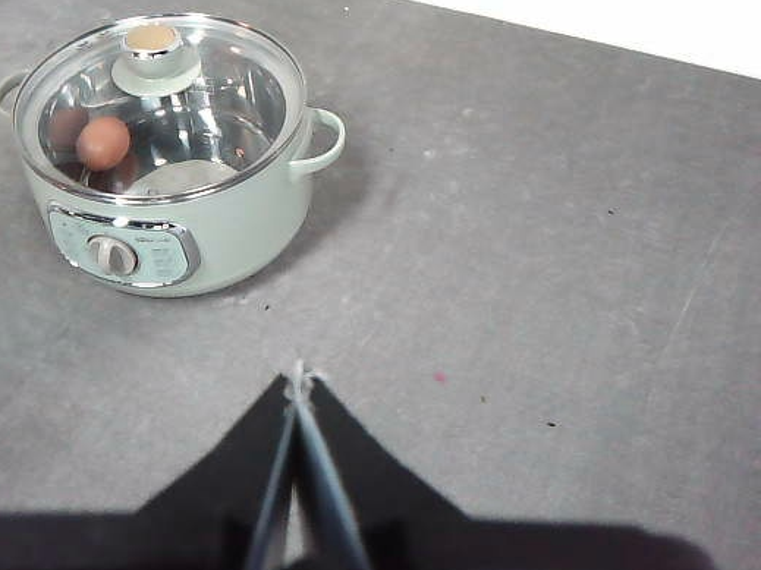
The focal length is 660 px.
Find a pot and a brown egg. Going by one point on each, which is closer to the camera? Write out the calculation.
Pot: pixel (176, 204), depth: about 47.7 cm
Brown egg: pixel (101, 142), depth: about 58.9 cm
Comparison: 47.7 < 58.9
Answer: pot
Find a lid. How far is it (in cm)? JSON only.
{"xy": [160, 109], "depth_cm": 60.8}
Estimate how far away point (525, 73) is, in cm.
76.5
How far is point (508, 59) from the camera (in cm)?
78.3
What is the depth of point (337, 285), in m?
0.59
